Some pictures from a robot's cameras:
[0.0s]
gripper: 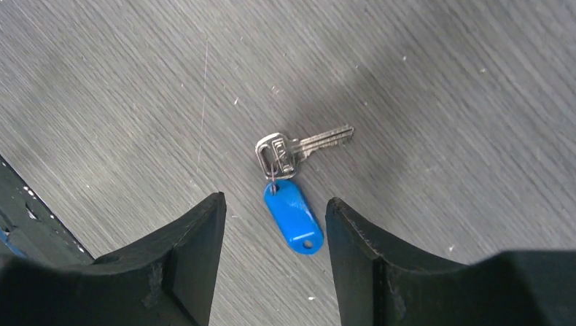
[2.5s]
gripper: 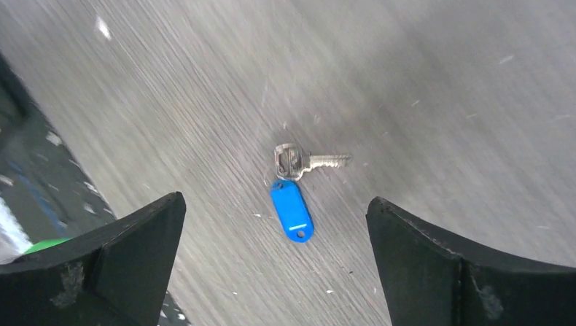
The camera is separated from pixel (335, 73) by 20.9 centimeters.
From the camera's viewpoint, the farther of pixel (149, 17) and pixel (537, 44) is pixel (149, 17).
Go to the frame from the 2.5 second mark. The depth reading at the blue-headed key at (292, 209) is 22.6 centimeters.
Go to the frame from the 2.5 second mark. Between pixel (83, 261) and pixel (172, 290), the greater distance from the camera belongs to pixel (172, 290).
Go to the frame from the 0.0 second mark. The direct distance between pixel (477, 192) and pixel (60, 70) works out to 24.5 centimeters.
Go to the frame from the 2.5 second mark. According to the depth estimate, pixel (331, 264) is 23.1 centimeters from the camera.
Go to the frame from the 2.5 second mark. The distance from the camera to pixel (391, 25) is 19.6 centimeters.
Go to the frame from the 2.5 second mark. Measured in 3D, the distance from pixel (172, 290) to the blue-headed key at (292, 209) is 13.8 centimeters.
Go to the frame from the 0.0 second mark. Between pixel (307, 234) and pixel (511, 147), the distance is 10.7 centimeters.
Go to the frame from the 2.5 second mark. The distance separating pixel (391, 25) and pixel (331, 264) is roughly 16.6 centimeters.
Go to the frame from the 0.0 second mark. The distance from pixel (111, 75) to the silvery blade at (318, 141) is 12.7 centimeters.
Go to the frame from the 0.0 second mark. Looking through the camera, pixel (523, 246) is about 15.4 centimeters away.
